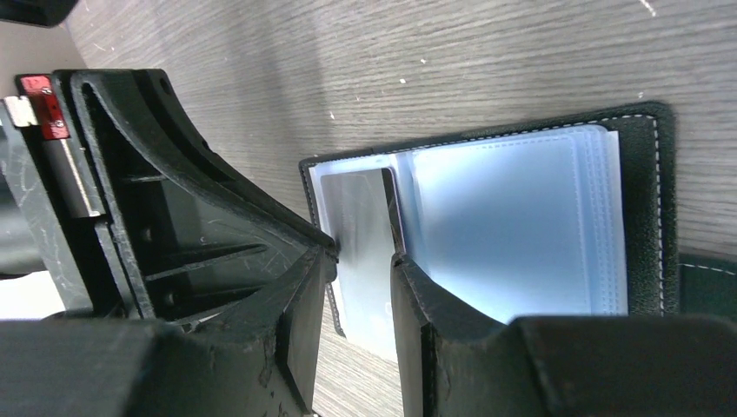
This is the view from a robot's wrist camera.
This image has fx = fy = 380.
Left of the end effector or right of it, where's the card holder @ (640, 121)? The card holder @ (640, 121)? right.
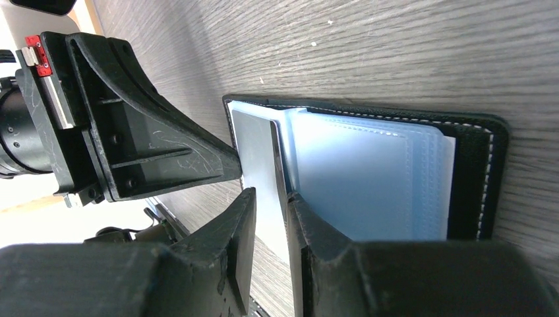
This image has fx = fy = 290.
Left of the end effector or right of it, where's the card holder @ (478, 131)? The card holder @ (478, 131)? right.
